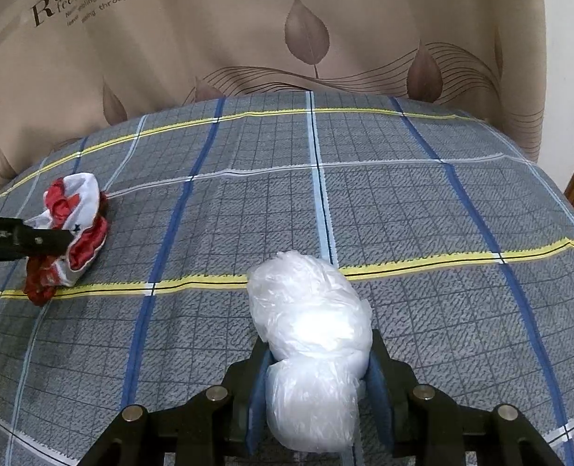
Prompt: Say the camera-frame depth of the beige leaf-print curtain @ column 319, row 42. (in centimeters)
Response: 29.4 cm

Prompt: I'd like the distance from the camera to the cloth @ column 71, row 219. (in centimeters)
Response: 16.7 cm

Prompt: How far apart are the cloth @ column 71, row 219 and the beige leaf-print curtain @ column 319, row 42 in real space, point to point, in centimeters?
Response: 31.7 cm

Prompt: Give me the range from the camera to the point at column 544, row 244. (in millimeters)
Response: 138 mm

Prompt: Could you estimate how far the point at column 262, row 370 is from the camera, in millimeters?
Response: 87 mm

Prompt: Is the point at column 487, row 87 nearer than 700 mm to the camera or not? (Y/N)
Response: Y

